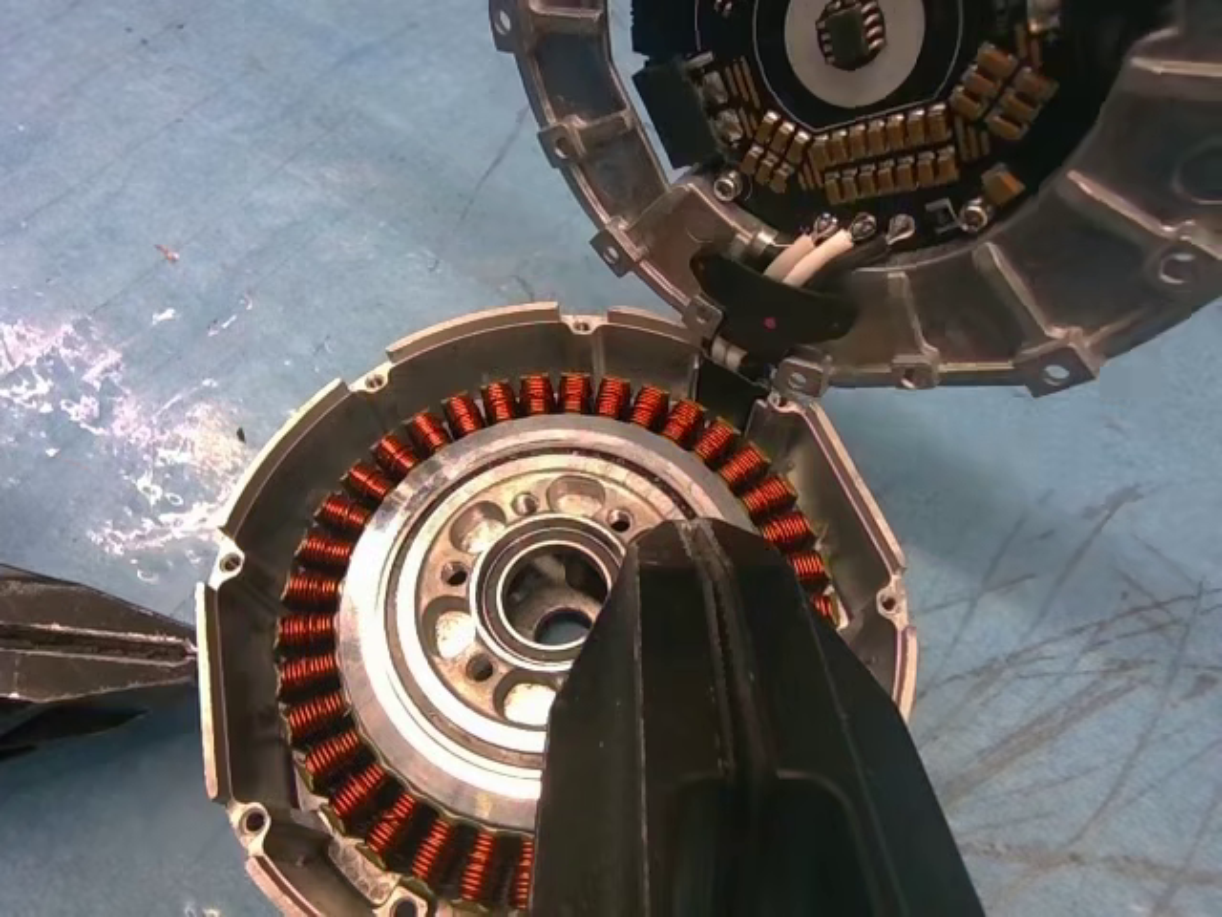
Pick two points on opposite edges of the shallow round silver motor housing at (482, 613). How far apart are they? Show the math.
Actual size: about 9.8 cm
Edge pixels: (205, 755), (834, 433)
Apparent size = sqrt((834 - 205)^2 + (755 - 433)^2) = 707 px
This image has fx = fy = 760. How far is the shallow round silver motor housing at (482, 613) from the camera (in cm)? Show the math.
Distance from the camera = focal length * actual size / apparent size = 760 * 9.8 / 707 = 10.5 cm
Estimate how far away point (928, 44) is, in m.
0.083
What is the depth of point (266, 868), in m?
0.090
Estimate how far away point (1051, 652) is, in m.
0.130
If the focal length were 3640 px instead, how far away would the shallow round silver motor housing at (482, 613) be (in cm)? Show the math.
Distance from the camera = focal length * actual size / apparent size = 3640 * 9.8 / 707 = 50.5 cm
